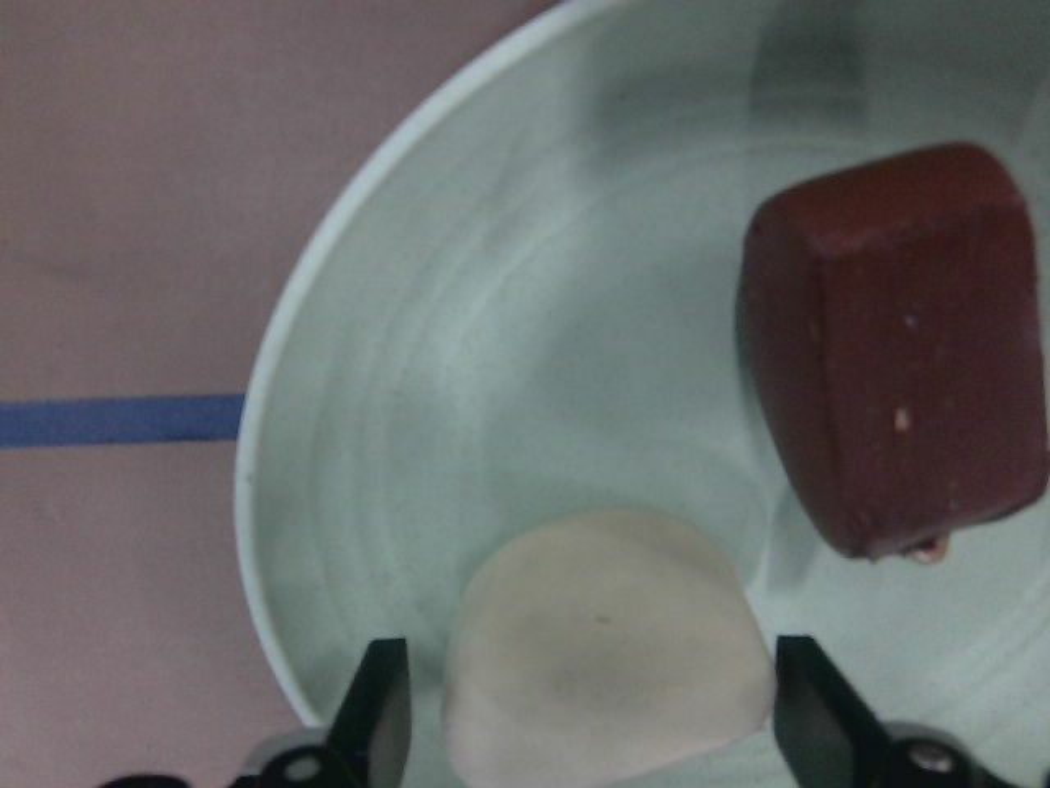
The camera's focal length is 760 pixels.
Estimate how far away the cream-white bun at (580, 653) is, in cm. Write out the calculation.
True size ≈ 5.7 cm
Edges: (445, 695), (746, 602)
Size in the image = √((746 - 445)² + (695 - 602)²) = 315 px
Distance = focal length × true size / size in the image = 760 × 5.7 / 315 = 13.8 cm
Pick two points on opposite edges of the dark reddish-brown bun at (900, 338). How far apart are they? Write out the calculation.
True size ≈ 5.7 cm
Edges: (852, 167), (954, 529)
Size in the image = √((954 - 852)² + (529 - 167)²) = 376 px
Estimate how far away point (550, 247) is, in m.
0.14
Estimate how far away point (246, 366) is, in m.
0.15
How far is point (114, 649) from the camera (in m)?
0.17
